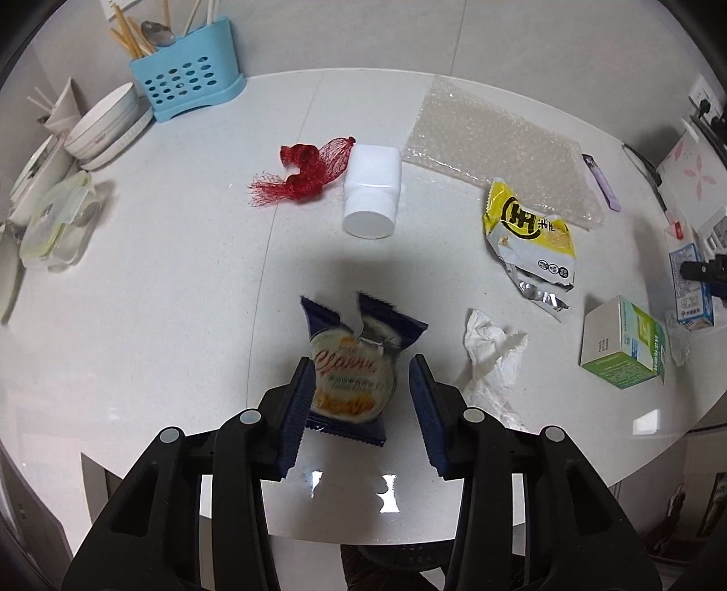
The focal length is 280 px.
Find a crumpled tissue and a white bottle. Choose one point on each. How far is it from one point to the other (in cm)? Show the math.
Crumpled tissue: pixel (493, 355), depth ≈ 16.4 cm
White bottle: pixel (373, 191), depth ≈ 18.2 cm
Difference in the image plane ≈ 13.4 cm
Depth difference = 18.2 − 16.4 = 1.8 cm
Total distance = √(difference in the image plane² + depth difference²) = √(13.4² + 1.8²) = 13.5 cm
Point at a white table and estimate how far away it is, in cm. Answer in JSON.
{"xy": [159, 296], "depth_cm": 19.5}
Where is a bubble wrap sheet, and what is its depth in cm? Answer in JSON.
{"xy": [495, 146], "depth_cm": 25.6}
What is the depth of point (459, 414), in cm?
7.6
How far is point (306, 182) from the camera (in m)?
0.203
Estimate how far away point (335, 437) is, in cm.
16.3
